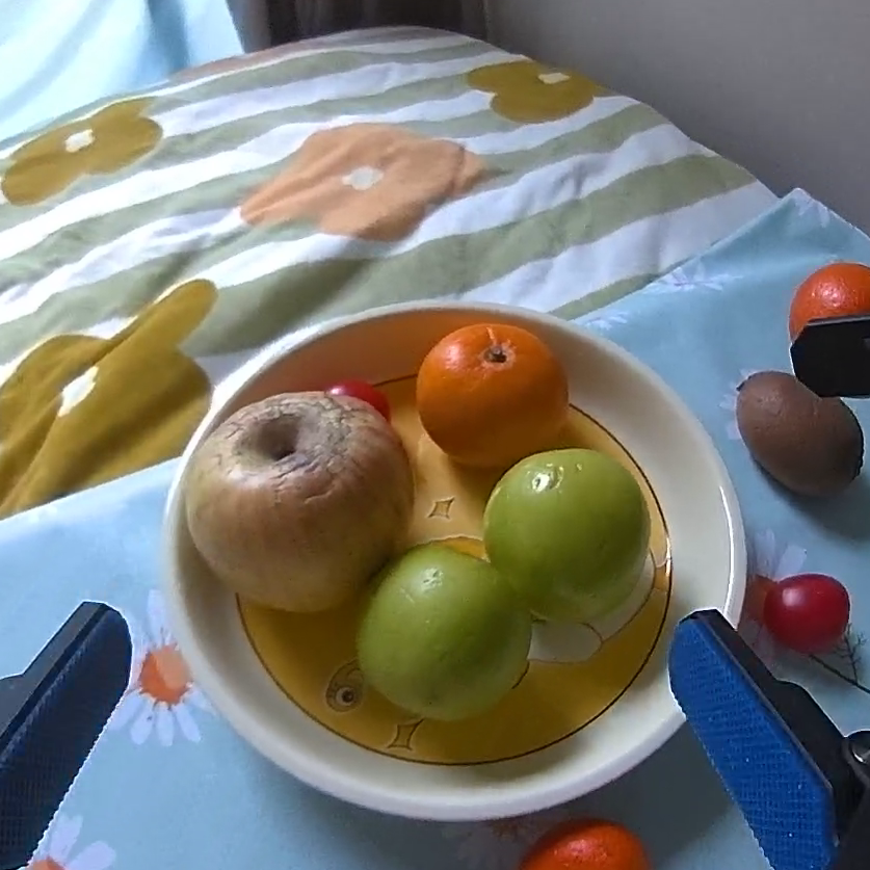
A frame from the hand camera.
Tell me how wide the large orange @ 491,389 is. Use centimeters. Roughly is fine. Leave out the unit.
6

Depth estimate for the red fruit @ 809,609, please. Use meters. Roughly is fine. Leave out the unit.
0.19

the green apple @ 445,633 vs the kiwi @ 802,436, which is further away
kiwi

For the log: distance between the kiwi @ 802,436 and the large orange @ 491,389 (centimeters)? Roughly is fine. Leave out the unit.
14

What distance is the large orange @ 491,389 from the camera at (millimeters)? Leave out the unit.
223

